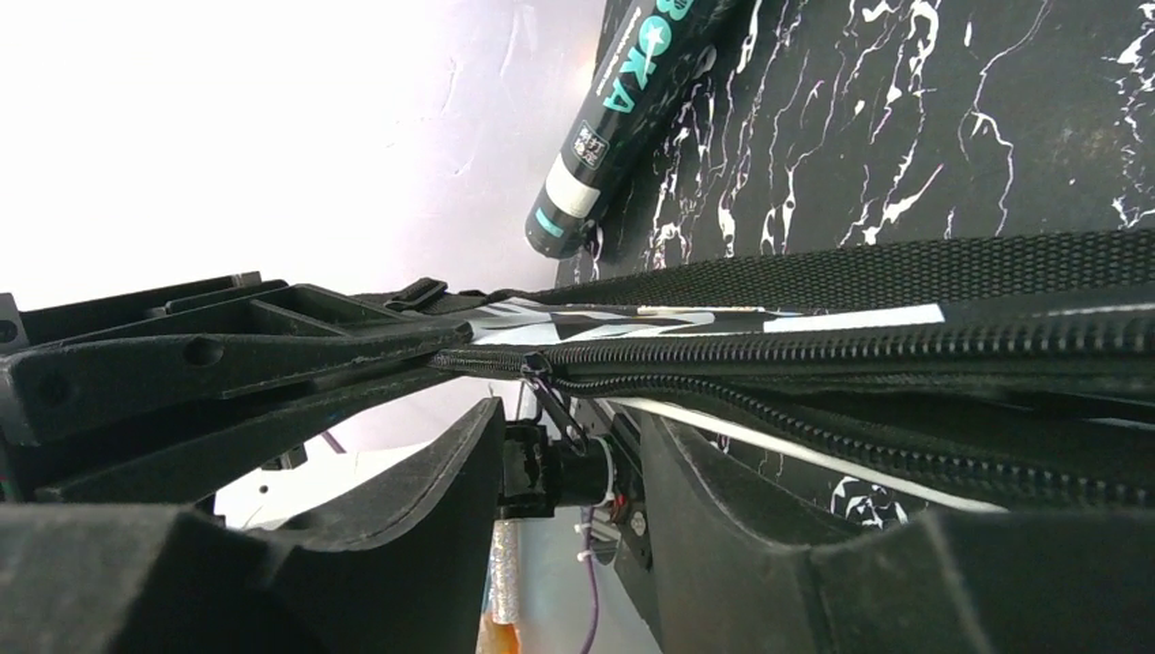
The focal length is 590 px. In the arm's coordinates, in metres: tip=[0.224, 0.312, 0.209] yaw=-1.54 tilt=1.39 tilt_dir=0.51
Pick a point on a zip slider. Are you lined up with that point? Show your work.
Zip slider: at (535, 367)
Going straight down, the gripper lands at: (1055, 425)
Offset right in the picture ≈ -0.006 m
Offset up in the picture ≈ 0.011 m
Picture right, in the arm's axes = (cos(yaw), sin(yaw)) = (cos(-1.54), sin(-1.54)) = (0.031, -1.000)
Picture up, in the arm's axes = (-sin(yaw), cos(yaw)) = (1.000, 0.031)
Move = offset right * picture right + offset up * picture up = -0.006 * (0.031, -1.000) + 0.011 * (1.000, 0.031) = (0.011, 0.006) m
Target = tip + move = (0.224, 0.312) + (0.011, 0.006) = (0.235, 0.318) m
Distance to move = sqrt(0.011^2 + 0.006^2) = 0.013 m
Lined up (within 0.02 m)? 0.013 < 0.02, so yes
